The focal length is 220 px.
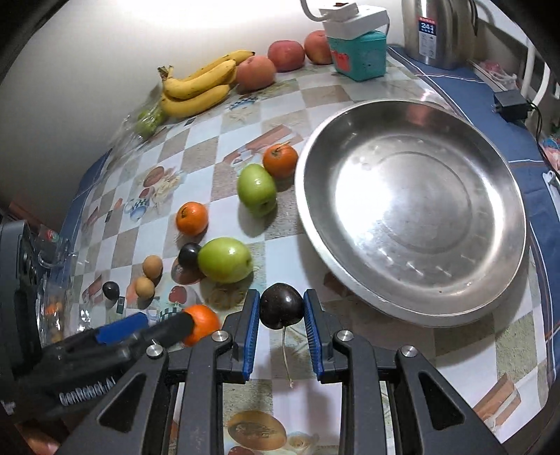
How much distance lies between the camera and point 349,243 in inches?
6.63

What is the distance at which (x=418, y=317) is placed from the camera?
0.107 m

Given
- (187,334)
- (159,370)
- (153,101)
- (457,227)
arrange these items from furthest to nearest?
(153,101) → (457,227) → (187,334) → (159,370)

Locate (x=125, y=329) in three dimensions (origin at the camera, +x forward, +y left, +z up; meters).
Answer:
(0.136, 0.130, -0.075)

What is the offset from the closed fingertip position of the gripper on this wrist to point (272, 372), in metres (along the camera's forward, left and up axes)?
(0.019, 0.007, -0.068)

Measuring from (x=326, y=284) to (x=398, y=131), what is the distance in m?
0.189

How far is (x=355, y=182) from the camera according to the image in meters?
0.190

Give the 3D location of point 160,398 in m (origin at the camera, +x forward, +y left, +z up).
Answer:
(0.045, 0.037, -0.049)

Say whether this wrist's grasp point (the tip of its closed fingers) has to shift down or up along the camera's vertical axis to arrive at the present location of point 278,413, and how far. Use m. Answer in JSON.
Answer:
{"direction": "down", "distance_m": 0.102}

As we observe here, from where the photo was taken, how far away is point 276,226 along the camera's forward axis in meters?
0.199

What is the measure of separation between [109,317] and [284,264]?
27.1 cm

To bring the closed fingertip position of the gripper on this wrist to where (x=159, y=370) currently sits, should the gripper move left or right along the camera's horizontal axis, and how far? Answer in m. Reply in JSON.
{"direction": "left", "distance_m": 0.041}

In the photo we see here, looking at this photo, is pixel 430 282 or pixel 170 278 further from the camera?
pixel 170 278

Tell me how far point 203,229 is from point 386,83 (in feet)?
1.130

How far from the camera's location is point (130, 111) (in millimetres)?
419

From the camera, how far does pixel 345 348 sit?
0.069 meters

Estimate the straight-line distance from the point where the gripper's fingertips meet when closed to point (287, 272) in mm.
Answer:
50

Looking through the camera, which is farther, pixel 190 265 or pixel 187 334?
pixel 190 265

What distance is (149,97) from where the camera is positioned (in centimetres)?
39.8

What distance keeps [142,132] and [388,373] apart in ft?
1.784

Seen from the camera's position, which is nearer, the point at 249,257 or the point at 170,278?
the point at 249,257

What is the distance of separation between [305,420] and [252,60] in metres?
0.473

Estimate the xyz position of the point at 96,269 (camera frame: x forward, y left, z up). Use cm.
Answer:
(27.6, 32.2, -5.0)

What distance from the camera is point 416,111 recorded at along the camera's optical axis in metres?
0.173

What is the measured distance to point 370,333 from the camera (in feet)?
0.458

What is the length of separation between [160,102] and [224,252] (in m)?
0.412

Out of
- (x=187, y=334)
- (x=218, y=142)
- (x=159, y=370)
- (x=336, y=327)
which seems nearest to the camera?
(x=159, y=370)
